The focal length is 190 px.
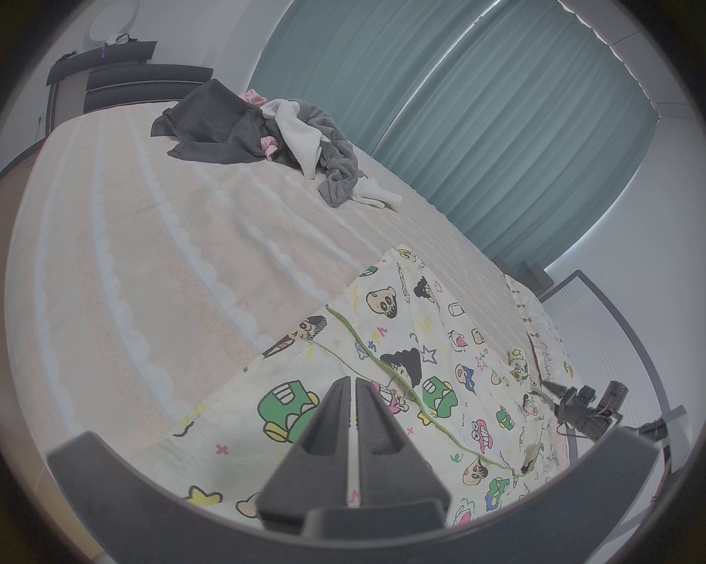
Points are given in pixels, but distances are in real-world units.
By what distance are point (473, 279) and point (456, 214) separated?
947 mm

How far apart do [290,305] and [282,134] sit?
37.3cm

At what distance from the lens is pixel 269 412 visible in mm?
104

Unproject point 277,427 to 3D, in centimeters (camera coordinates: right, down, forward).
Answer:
(-4.8, 9.5, 10.0)

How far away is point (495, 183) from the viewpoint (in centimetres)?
104.8

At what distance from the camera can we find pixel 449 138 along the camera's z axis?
1.029 metres

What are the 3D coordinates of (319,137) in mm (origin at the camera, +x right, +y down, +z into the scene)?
(-70, -311, 345)

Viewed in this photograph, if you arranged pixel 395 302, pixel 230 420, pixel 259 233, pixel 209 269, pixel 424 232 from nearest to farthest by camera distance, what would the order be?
pixel 230 420 < pixel 209 269 < pixel 259 233 < pixel 395 302 < pixel 424 232

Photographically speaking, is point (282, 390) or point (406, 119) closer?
point (282, 390)

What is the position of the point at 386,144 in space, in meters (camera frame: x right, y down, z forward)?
(0.256, -1.019, 1.209)

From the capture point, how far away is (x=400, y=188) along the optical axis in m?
0.845

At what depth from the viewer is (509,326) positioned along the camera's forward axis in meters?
0.490

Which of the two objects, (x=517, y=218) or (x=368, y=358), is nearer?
(x=368, y=358)

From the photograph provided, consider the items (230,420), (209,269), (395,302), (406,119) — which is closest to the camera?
(230,420)

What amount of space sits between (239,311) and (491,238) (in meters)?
1.649

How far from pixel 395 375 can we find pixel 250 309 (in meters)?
0.149

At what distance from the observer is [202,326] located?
0.386 ft

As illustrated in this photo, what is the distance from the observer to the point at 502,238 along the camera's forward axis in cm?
121.3

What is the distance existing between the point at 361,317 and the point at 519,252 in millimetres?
1687

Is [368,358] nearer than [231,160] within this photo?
Yes

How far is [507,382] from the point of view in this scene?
0.270m

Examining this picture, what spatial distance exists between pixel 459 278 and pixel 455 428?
396mm

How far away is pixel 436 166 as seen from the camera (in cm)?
116.1
